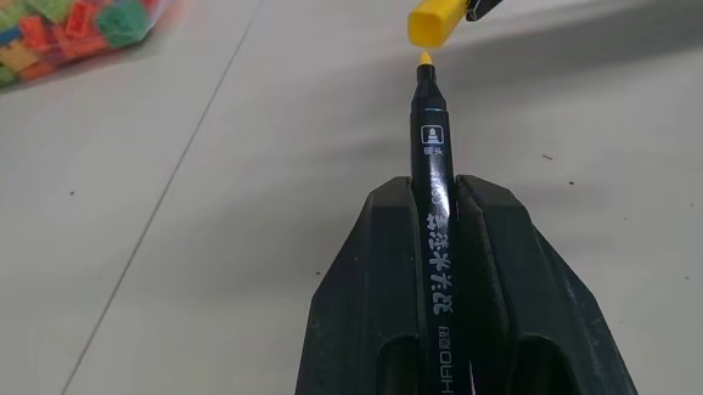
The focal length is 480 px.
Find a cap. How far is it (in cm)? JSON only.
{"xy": [438, 11], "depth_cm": 12.4}
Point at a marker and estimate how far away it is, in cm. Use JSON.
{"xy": [431, 214], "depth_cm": 8.7}
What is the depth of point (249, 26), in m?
0.428
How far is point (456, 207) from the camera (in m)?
0.089
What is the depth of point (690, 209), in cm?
18.6
